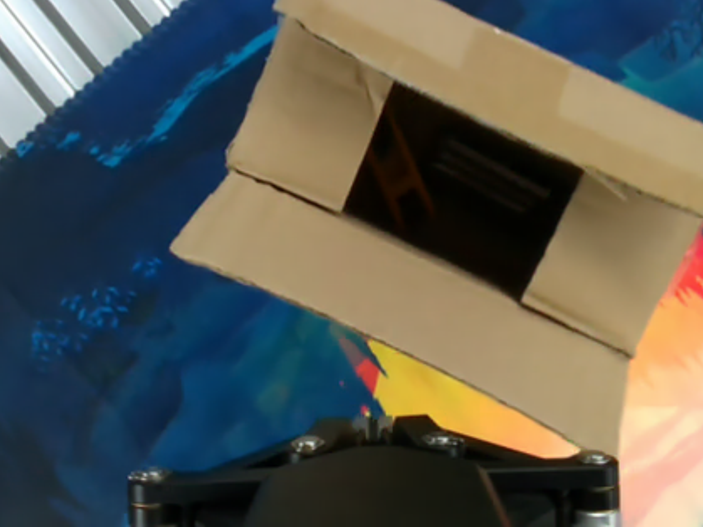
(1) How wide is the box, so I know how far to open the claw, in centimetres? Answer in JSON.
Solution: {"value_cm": 15}
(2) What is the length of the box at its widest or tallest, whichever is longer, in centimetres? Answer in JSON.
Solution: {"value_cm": 21}
